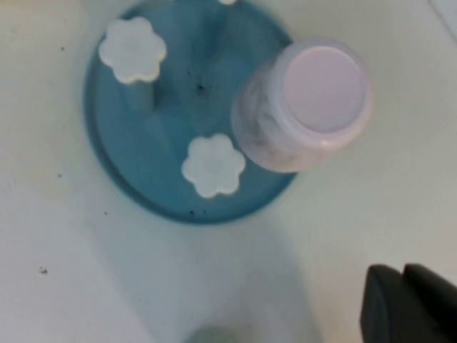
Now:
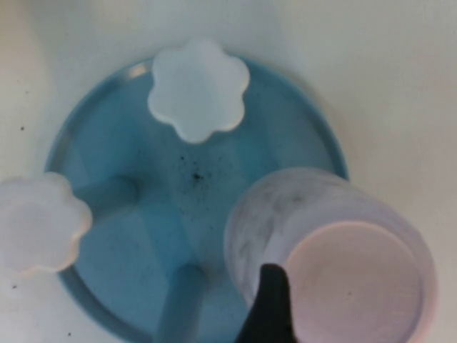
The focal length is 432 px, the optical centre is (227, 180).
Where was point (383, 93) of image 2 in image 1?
[334, 27]
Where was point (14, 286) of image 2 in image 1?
[59, 176]
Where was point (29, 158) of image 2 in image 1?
[68, 73]
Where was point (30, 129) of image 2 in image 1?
[69, 49]
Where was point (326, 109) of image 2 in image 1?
[295, 38]
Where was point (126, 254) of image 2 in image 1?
[148, 146]
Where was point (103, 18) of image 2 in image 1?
out of view
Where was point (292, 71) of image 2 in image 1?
[269, 8]
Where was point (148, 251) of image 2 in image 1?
[164, 144]
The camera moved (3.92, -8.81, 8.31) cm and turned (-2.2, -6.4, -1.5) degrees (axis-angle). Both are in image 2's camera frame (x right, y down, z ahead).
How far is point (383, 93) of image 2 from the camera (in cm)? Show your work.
Match in image 1: (334, 27)
Lens distortion: small
Without the rotation = (334, 27) rotated by (2.2, 6.4, 1.5) degrees = (393, 6)
Shift in y = 6 − 93 = -87 px
Pixels from centre = 6 − 180 = -174 px
Depth = (focal length × move down − pixels from centre × move ahead) ÷ shift = (432 × (-8.81) − (-174) × 8.31) ÷ (-87) = (-3805.92 − (-1445.94)) ÷ (-87) = -2359.98 ÷ (-87) = 27.1 cm
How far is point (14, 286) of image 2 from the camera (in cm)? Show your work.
Match in image 1: (59, 176)
Lens distortion: small
Without the rotation = (59, 176) rotated by (2.2, 6.4, 1.5) degrees = (113, 156)
Shift in y = 156 − 286 = -130 px
Pixels from centre = 156 − 180 = -24 px
Depth = (focal length × move down − pixels from centre × move ahead) ÷ shift = (432 × (-8.81) − (-24) × 8.31) ÷ (-130) = (-3805.92 − (-199.44)) ÷ (-130) = -3606.48 ÷ (-130) = 27.7 cm
